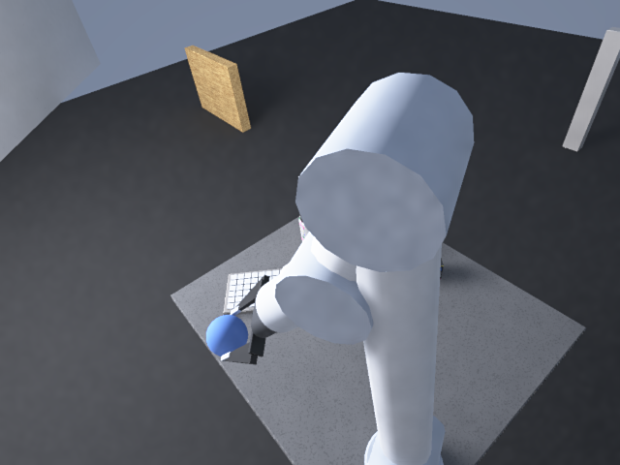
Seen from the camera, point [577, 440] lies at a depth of 5 ft.
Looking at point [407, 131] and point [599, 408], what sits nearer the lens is point [407, 131].
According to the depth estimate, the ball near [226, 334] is 2 ft from the camera.
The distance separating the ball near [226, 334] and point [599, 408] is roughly 5 ft.
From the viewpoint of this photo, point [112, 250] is 8 ft away.
